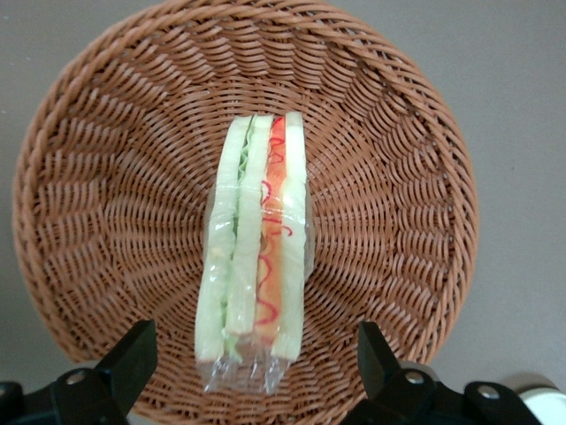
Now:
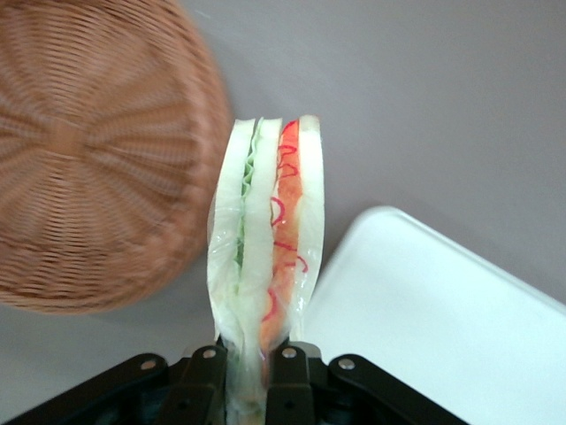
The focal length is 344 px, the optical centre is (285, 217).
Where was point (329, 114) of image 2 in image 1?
[531, 275]
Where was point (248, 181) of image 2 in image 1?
moved
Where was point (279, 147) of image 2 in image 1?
moved
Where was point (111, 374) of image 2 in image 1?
on the gripper
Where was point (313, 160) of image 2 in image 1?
moved
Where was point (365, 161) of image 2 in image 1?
[550, 333]
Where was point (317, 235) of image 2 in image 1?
moved
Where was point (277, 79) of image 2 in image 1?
[491, 225]
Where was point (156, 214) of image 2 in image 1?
[313, 334]
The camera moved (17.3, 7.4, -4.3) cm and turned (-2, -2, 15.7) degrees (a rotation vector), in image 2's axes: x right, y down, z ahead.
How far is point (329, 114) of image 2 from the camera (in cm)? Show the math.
Match in image 1: (531, 275)
Lens distortion: small
Corrected for the turn = (531, 275) rotated by (2, 2, -15.7) degrees = (554, 192)
Parallax in x = 554 - 329 = 225 px
Pixels from centre = 554 - 285 = 269 px
Depth = (focal length * move right - pixels from centre * move ahead) / parallax = (344 * 17.3 - 269 * (-4.3)) / 225 = (5951.2 - (-1156.7)) / 225 = 7107.9 / 225 = 31.6 cm
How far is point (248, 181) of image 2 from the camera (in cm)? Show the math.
Match in image 1: it moved, so can't triangulate
Estimated depth ~ 13.6 cm
